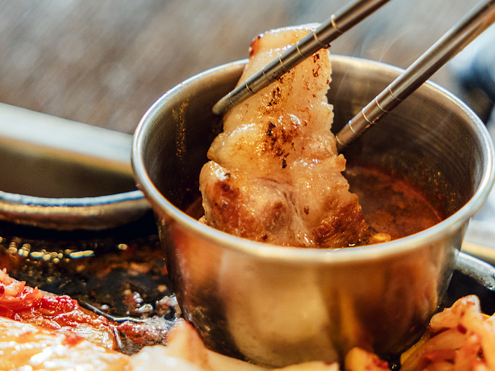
length of the bowl rim at x=311, y=253 (inches): 2.3
gripper opening for the grilled pork belly slice (inches): 1.1
the stainless steel sauce bowl at x=314, y=279 grasp width (inches): 2.3
the stainless steel sauce bowl at x=314, y=279 vs the grilled pork belly slice nearer: stainless steel sauce bowl
